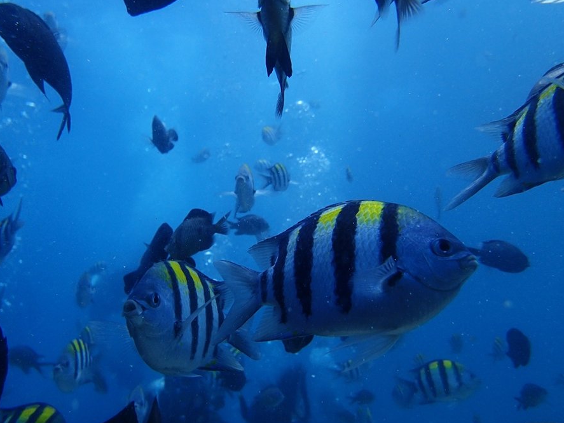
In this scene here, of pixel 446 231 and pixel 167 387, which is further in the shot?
pixel 167 387

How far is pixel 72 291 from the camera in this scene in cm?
4024

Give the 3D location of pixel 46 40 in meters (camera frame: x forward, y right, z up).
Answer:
(2.15, -1.40, 1.01)

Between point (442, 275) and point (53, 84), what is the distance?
2.45m

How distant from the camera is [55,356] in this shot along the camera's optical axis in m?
28.3

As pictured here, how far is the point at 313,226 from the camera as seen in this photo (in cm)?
146

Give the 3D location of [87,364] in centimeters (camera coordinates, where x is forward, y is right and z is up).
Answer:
(524, -273, -215)

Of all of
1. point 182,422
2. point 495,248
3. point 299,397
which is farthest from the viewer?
point 299,397

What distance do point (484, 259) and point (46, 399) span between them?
26.8 metres

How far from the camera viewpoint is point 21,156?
3679cm

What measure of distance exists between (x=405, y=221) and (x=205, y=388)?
8288mm

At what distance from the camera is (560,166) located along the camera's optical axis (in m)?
1.74

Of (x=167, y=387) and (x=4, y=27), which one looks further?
(x=167, y=387)

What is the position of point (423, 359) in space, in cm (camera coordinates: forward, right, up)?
(985, 359, -375)

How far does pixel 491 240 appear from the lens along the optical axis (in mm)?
6281

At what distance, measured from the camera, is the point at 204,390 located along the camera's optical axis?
8.38 m

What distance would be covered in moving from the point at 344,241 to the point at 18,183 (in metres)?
46.4

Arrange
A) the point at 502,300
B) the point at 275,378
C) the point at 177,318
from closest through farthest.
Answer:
the point at 177,318
the point at 275,378
the point at 502,300

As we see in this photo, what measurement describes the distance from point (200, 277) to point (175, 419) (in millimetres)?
7092

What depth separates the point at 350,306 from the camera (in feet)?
4.47

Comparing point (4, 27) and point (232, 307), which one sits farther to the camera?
point (4, 27)

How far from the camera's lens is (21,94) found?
23.5 ft

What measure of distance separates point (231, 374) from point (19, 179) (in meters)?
42.4
